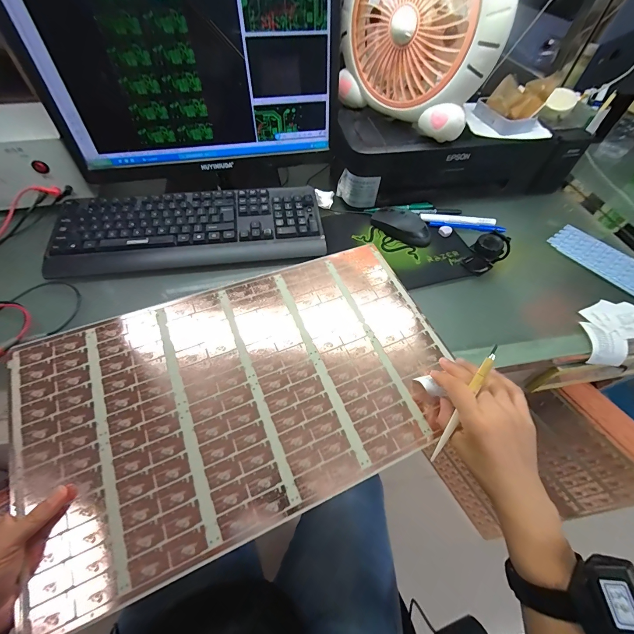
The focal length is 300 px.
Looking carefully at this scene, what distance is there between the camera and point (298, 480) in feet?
1.07

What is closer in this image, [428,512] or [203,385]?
[203,385]

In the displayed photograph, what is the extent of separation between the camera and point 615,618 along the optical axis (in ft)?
0.72

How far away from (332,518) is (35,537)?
390 mm

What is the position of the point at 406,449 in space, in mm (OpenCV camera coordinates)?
(104, 153, 347)

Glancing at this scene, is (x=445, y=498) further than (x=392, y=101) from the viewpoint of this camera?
Yes

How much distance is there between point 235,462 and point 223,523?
2.22 inches

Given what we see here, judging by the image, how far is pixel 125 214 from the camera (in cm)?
50.4

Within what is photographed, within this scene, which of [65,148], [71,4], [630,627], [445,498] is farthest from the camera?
[445,498]

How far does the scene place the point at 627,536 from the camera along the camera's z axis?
112.4 cm

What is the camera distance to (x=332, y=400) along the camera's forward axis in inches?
14.60

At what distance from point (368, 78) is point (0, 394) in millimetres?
709

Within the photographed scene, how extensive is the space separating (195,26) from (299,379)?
21.42 inches

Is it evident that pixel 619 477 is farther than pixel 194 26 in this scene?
Yes

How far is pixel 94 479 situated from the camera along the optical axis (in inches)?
12.39

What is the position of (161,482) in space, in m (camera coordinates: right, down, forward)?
(-0.163, 0.174, 0.315)

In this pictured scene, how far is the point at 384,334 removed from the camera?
41.8 cm

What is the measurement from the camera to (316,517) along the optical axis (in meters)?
0.52

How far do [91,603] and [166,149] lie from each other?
589 mm

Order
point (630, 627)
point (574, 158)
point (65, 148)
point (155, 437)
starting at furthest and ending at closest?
point (574, 158)
point (65, 148)
point (155, 437)
point (630, 627)

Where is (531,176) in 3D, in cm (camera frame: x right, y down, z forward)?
(43.5, -28.5, 60.9)

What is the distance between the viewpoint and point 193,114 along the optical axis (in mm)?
489

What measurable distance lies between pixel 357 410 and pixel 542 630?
241 mm
